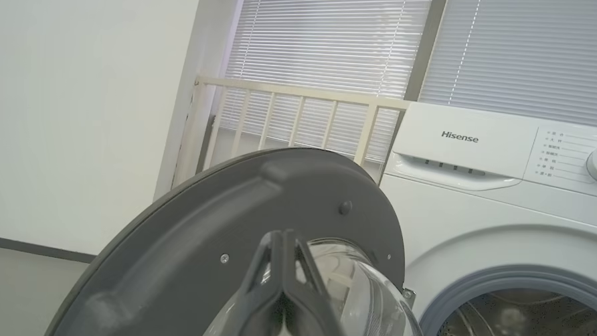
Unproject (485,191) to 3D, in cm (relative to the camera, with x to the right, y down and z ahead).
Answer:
(28.3, 3.7, 49.1)

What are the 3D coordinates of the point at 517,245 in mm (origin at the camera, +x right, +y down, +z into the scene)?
(326, 115, 473)

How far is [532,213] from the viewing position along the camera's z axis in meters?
0.465

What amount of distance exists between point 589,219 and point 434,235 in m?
0.202

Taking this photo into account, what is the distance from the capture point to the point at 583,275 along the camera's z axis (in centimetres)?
42.8

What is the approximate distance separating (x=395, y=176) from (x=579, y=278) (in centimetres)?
29.4

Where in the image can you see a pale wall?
[33,83]

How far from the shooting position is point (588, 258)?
427 mm

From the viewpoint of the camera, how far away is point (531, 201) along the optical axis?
1.527 feet

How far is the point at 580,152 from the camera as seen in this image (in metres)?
0.438

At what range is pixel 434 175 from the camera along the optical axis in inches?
20.88

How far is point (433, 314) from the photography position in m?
0.518

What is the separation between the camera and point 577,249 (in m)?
0.435
